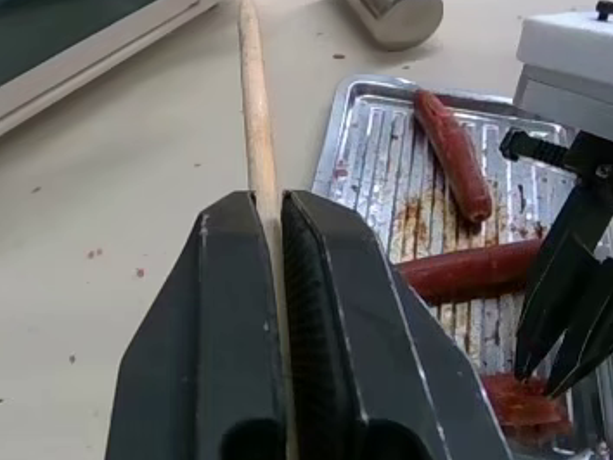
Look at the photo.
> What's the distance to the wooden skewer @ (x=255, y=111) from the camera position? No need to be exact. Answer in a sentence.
In this image, the depth of the wooden skewer @ (x=255, y=111) is roughly 5 inches.
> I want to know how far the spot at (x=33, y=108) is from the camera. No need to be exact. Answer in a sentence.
The spot at (x=33, y=108) has a depth from the camera of 14 inches.
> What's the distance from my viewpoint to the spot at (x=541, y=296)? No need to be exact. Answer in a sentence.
Measured from the camera, the spot at (x=541, y=296) is 10 inches away.
